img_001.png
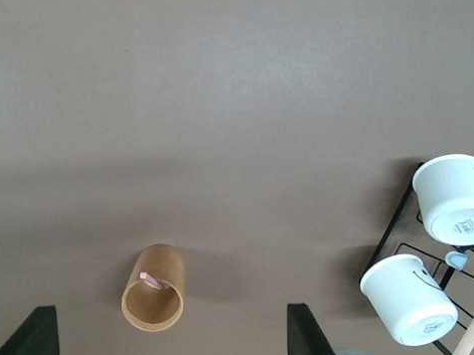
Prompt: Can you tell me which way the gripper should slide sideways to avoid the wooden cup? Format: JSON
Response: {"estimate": "right"}

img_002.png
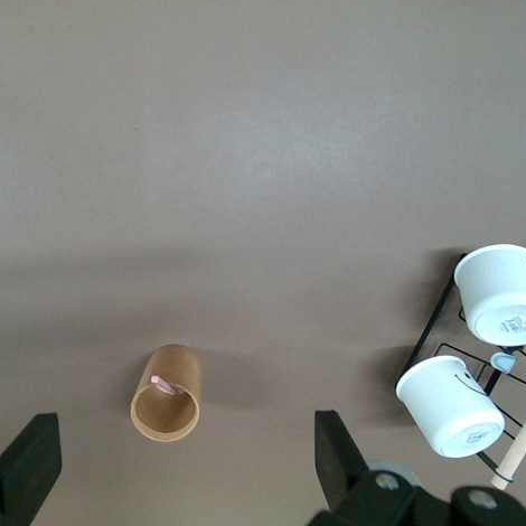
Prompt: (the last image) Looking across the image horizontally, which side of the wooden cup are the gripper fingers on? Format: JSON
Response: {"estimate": "right"}

